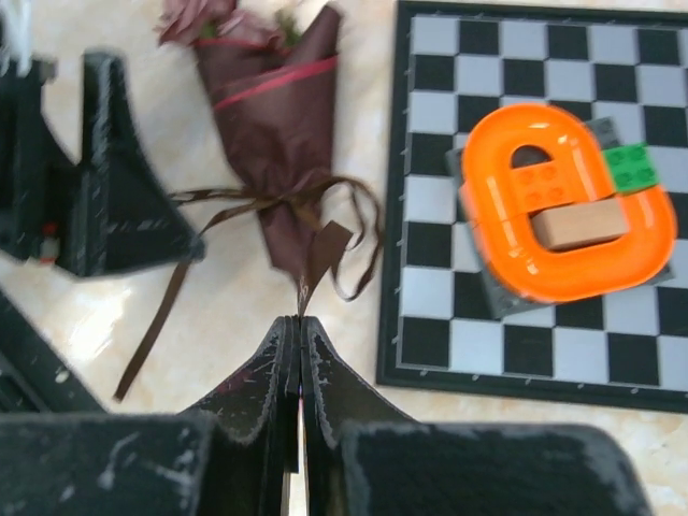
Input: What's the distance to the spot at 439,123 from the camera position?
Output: Somewhere near 14.5 in.
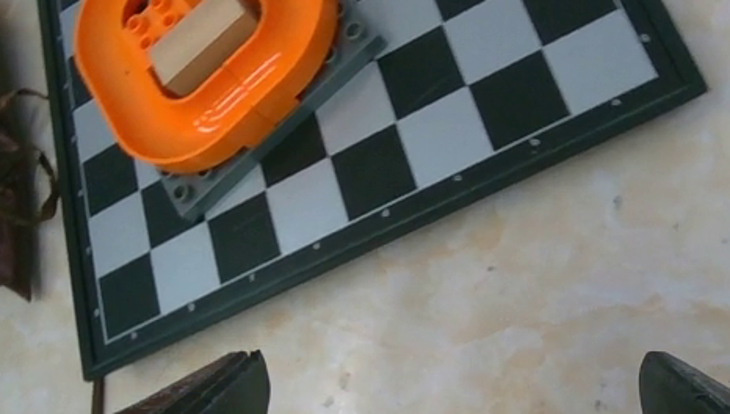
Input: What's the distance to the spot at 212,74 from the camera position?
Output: Somewhere near 13.1 in.
